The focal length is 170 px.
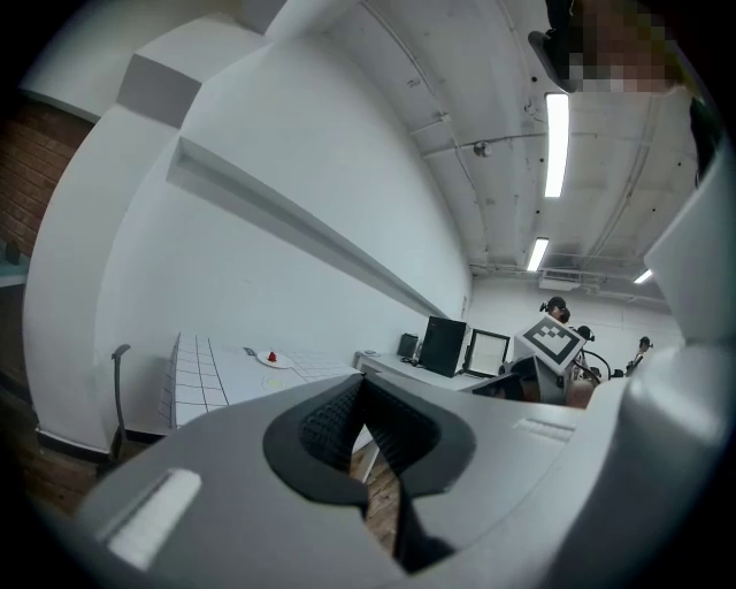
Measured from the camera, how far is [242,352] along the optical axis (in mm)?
580

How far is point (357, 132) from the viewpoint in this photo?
3.143ft

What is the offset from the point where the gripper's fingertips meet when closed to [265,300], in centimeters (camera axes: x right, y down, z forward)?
(-52.4, -0.6, 69.2)

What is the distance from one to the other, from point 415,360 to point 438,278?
116.2cm

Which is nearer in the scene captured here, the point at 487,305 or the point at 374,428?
the point at 374,428

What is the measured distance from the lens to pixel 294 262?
90.1 cm

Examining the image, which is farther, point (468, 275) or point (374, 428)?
point (468, 275)

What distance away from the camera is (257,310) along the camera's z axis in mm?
776

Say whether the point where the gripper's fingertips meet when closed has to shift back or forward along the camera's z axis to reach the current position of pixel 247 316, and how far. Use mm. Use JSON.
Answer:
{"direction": "forward", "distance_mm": 634}

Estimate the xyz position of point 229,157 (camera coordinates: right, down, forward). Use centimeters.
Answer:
(-56.1, -54.9, 48.5)

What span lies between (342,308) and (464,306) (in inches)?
125.50

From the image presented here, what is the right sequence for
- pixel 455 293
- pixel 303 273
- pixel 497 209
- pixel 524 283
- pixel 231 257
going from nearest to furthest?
1. pixel 231 257
2. pixel 303 273
3. pixel 497 209
4. pixel 455 293
5. pixel 524 283

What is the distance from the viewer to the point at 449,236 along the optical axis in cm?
238.7

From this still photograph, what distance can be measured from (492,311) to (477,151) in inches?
143.01

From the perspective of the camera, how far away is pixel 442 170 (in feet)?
5.852

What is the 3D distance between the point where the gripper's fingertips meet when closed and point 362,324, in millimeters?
1265

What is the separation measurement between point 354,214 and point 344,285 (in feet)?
1.556

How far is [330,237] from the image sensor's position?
101.1 cm

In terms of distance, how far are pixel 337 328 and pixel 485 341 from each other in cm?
138.3

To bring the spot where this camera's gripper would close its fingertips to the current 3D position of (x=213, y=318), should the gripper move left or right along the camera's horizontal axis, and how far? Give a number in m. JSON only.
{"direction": "left", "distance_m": 0.697}

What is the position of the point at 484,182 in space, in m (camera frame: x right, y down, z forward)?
(1.587, -1.480, 1.854)

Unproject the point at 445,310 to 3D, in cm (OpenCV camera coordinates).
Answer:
(117.7, 27.9, 247.2)

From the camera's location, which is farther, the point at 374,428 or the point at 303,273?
the point at 303,273

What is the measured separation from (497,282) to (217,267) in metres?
5.003

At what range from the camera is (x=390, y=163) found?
125.3 cm

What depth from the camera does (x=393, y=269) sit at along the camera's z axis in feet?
4.539

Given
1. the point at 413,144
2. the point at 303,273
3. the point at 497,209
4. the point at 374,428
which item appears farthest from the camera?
the point at 497,209
